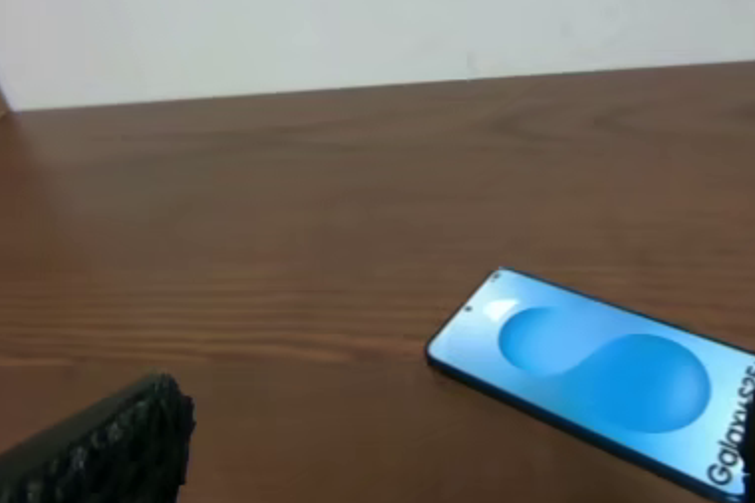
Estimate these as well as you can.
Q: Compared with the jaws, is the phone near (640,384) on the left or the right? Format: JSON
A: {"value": "right"}
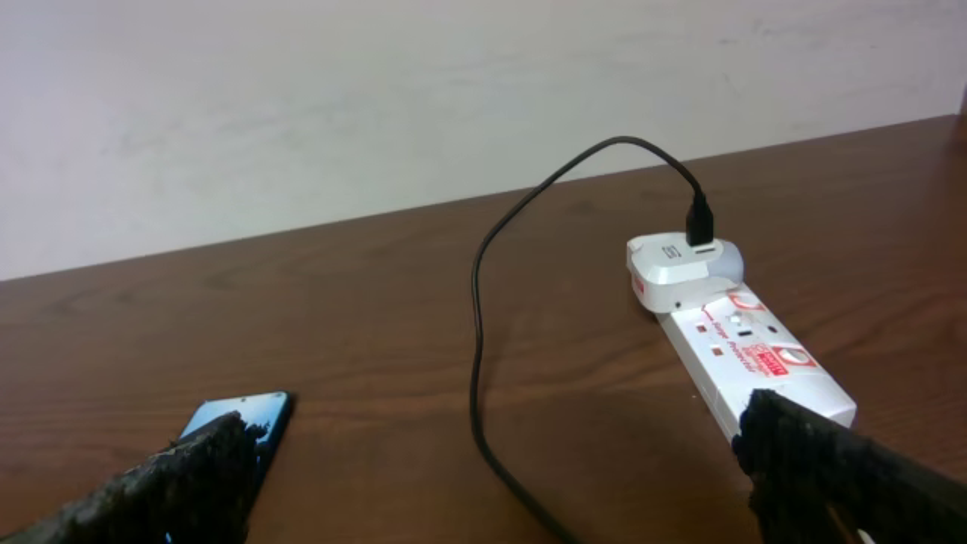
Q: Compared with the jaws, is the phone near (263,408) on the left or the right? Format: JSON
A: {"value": "left"}
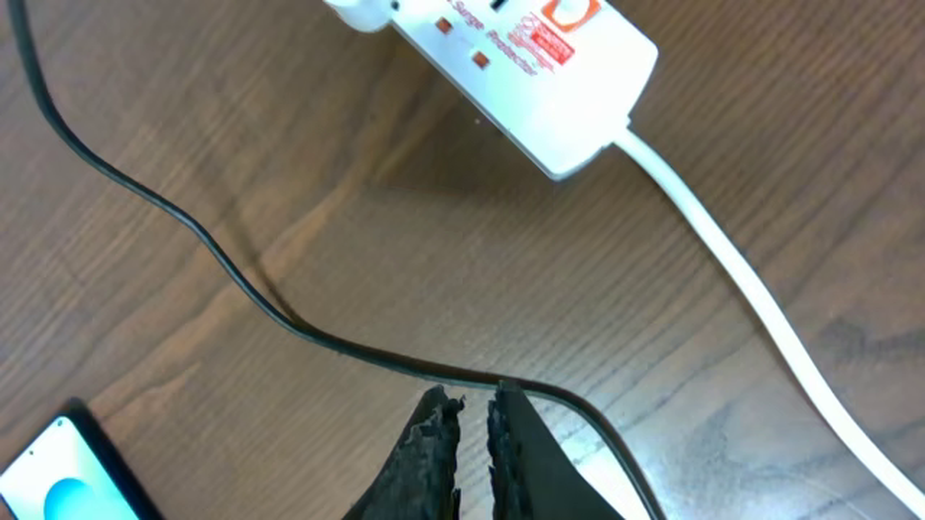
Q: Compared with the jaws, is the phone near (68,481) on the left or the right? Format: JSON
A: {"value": "left"}
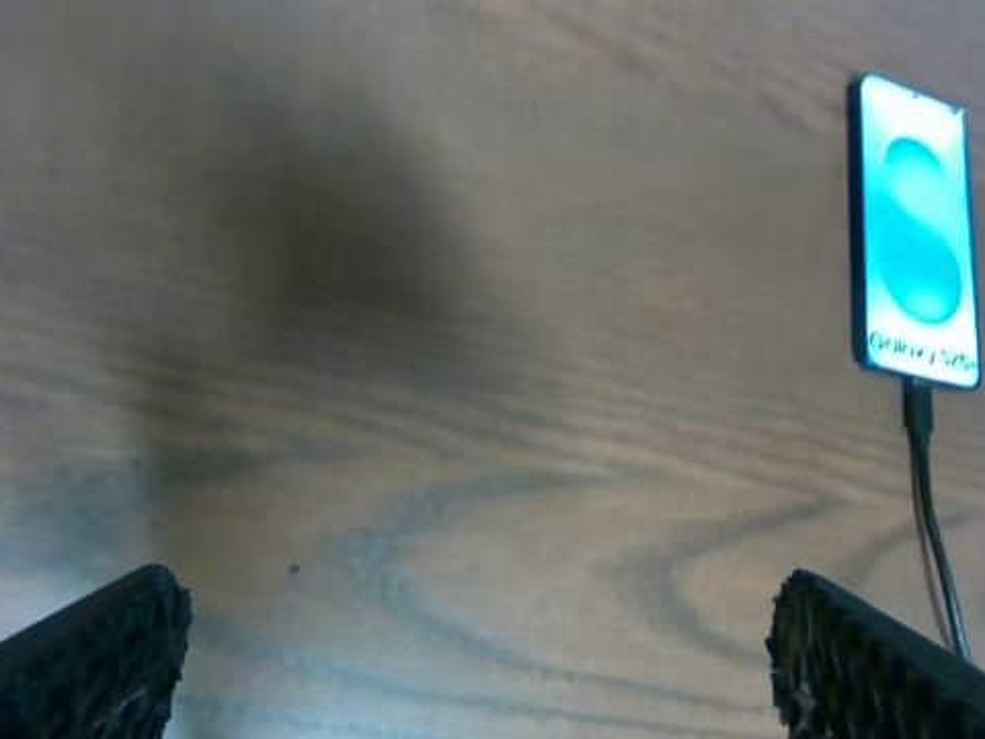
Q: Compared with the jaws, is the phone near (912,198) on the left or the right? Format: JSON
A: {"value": "right"}
